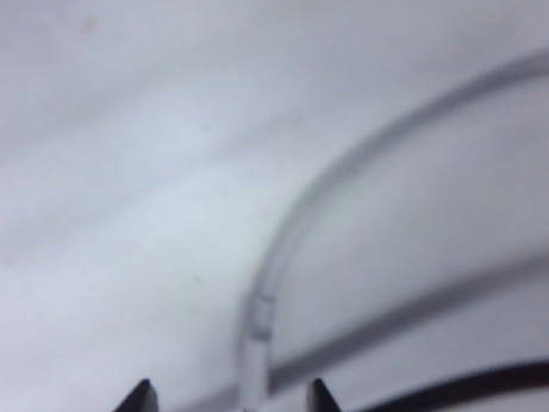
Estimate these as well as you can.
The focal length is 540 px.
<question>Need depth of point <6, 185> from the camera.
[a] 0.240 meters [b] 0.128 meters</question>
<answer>[b]</answer>
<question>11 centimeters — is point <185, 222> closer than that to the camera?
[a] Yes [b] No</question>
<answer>[b]</answer>
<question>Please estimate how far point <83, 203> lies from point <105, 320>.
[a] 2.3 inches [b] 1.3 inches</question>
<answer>[b]</answer>
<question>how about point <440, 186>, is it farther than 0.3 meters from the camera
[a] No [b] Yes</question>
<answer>[a]</answer>
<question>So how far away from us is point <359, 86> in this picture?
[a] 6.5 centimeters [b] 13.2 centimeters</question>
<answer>[b]</answer>
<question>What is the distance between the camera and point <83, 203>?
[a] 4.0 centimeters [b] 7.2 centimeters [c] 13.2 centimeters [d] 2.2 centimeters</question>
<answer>[c]</answer>
